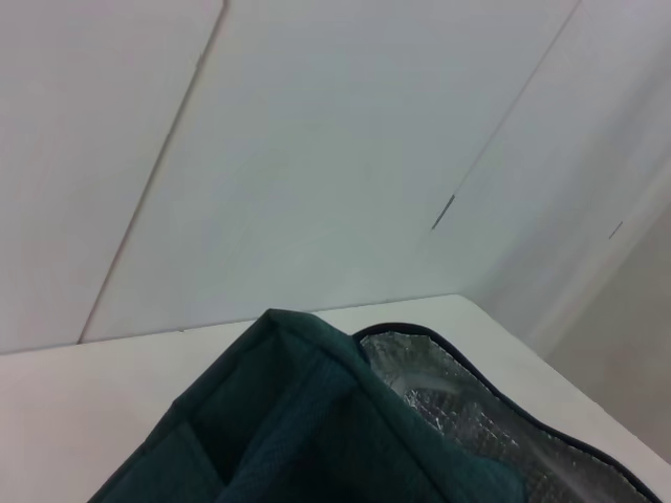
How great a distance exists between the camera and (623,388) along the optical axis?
1.600 m

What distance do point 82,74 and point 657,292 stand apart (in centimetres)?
157.2

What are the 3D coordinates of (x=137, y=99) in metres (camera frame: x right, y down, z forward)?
(-0.098, -0.080, 0.332)

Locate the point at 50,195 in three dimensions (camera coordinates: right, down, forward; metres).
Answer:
(-0.143, -0.030, 0.333)

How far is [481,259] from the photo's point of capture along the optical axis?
0.862 metres

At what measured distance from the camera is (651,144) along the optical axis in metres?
1.078

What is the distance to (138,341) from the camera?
0.457m

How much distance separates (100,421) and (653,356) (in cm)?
151.3

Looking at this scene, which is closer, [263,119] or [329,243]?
[263,119]

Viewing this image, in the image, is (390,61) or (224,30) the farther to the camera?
(390,61)

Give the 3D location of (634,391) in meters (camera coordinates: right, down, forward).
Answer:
(0.752, 0.338, 1.586)

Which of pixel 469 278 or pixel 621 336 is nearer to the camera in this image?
pixel 469 278

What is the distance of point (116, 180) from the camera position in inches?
14.00

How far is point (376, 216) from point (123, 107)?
30.1cm

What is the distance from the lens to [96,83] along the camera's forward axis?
1.017 ft

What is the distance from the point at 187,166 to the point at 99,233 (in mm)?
64

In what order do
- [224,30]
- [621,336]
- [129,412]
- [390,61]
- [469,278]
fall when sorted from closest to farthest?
[224,30] < [129,412] < [390,61] < [469,278] < [621,336]

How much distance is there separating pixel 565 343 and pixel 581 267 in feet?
1.422

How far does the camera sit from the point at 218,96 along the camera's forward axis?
1.206 ft

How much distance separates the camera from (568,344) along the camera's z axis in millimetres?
1678

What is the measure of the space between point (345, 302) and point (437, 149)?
0.599 ft

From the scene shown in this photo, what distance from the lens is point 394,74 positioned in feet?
1.539

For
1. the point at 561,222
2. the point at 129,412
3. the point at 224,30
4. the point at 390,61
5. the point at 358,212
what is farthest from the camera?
the point at 561,222
